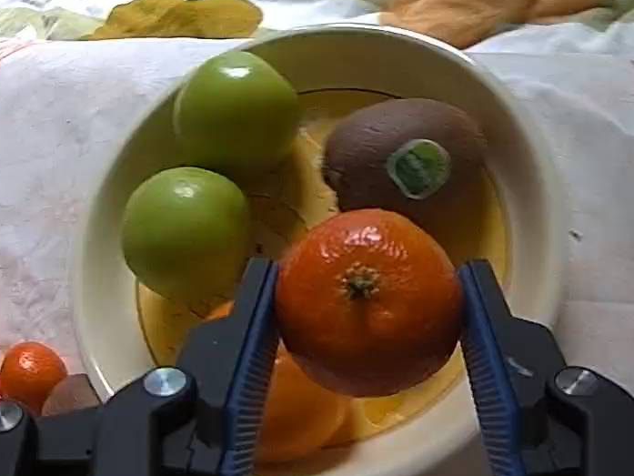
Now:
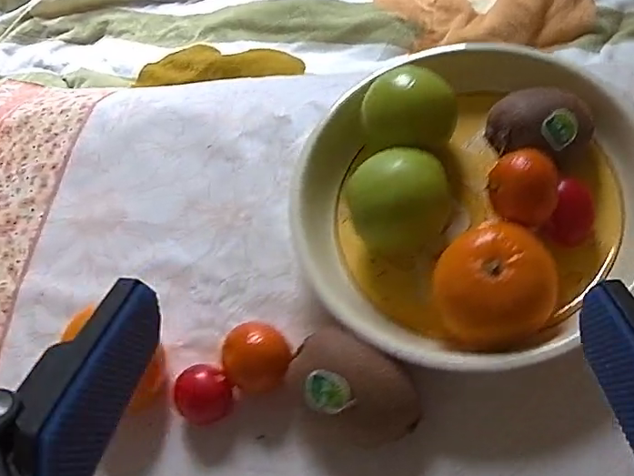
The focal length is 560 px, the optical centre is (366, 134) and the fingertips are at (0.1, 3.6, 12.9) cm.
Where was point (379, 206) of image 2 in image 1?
[142, 246]
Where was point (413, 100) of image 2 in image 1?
[237, 104]
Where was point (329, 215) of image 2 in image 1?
[120, 239]
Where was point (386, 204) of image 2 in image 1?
[150, 245]
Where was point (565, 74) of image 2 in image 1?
[467, 78]
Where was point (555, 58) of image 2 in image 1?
[470, 52]
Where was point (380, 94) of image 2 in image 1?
[196, 94]
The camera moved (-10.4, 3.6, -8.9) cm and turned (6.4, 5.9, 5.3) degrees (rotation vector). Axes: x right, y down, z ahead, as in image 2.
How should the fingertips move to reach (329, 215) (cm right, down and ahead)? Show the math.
Match in image 1: (120, 239)
Lens distortion: large, but it has little effect on this depth
With the camera's turn undone = (120, 239) rotated by (-6.4, -5.9, -5.3) degrees = (54, 340)
Shift in x = 54 - 329 = -275 px
Pixels from centre = 54 - 366 = -312 px
Depth = (focal length * move right - pixels from centre * move ahead) / shift = (560 * (-10.4) - (-312) * (-8.9)) / (-275) = (-5824 - 2776.8) / (-275) = -8600.8 / (-275) = 31.3 cm
Right of the camera = (x - centre x) * depth / focal length = (329 - 366) * 31.3 / 560 = -2.1 cm
Down from the camera = (y - centre y) * depth / focal length = (215 - 134) * 31.3 / 560 = 4.5 cm
From the fingertips = (right, down, depth) - fingertips = (-2.1, 4.5, 31.3) - (0.1, 3.6, 12.9) = (-2.2, 0.9, 18.4) cm
If I closed now, would that point be between the fingertips? no
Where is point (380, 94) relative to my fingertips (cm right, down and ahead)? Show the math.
Match in image 1: (196, 94)
Lens distortion: small
With the camera's turn undone = (196, 94) rotated by (-6.4, -5.9, -5.3) degrees = (131, 175)
Shift in x = 131 - 380 = -249 px
Pixels from centre = 131 - 366 = -235 px
Depth = (focal length * move right - pixels from centre * move ahead) / shift = (560 * (-10.4) - (-235) * (-8.9)) / (-249) = (-5824 - 2091.5) / (-249) = -7915.5 / (-249) = 31.8 cm
Right of the camera = (x - centre x) * depth / focal length = (380 - 366) * 31.8 / 560 = 0.8 cm
Down from the camera = (y - centre y) * depth / focal length = (94 - 134) * 31.8 / 560 = -2.3 cm
From the fingertips = (right, down, depth) - fingertips = (0.8, -2.3, 31.8) - (0.1, 3.6, 12.9) = (0.7, -5.9, 18.9) cm
If I closed now, would that point be between the fingertips? no
